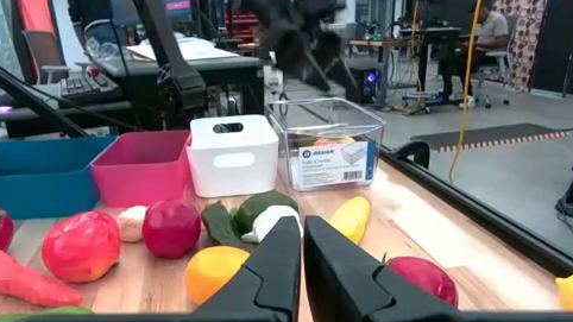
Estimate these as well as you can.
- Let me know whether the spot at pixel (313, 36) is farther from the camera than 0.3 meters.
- Yes
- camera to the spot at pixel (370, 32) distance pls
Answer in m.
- Approximately 4.90 meters
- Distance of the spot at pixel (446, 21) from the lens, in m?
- Approximately 4.32 meters
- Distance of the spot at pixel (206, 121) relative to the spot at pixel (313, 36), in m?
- Approximately 0.24 meters
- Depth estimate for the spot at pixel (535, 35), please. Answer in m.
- Approximately 4.85 meters
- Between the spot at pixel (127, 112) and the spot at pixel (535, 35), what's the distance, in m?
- Approximately 5.31 meters
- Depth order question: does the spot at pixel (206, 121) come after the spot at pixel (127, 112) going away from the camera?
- No
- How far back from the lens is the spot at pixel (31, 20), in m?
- Approximately 3.45 meters
